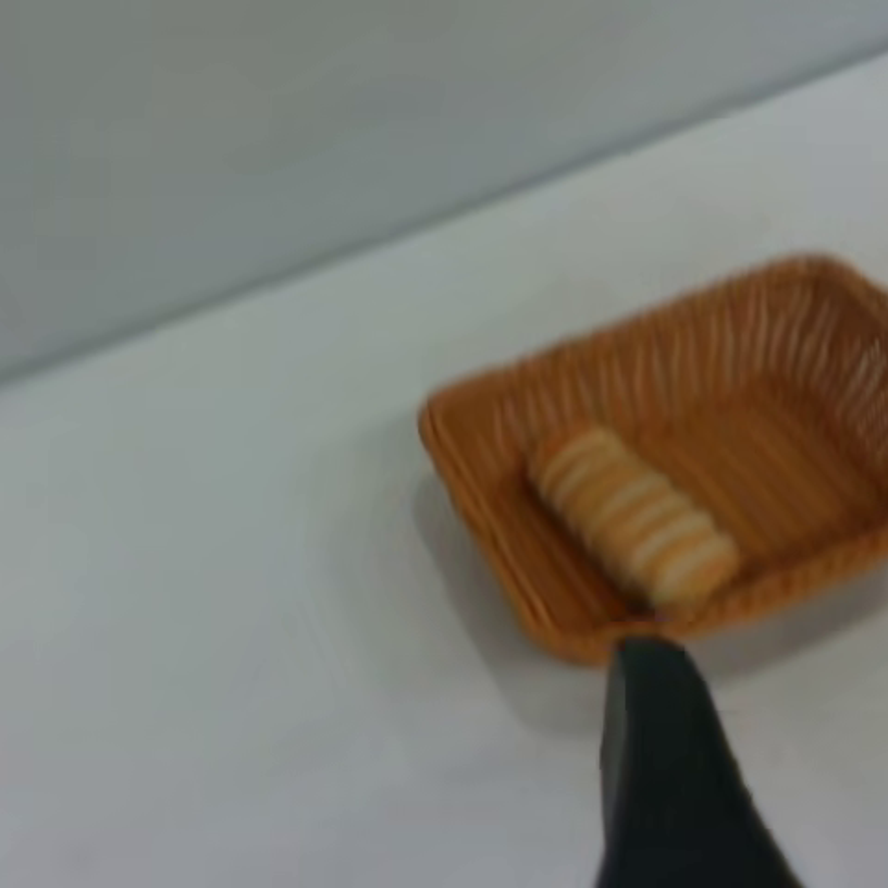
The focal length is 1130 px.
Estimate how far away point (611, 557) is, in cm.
64.6
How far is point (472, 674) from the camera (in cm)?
64.6
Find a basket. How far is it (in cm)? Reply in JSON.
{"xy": [831, 354], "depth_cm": 72.0}
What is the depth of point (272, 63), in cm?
74.8
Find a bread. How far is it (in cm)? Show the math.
Location: (631, 520)
Edges: (592, 556), (670, 479)
Size in the image = √((670 - 592)² + (556 - 479)²) = 110 px
True size ≈ 6.3 cm
Distance = focal length × true size / size in the image = 1130 × 6.3 / 110 = 64.7 cm
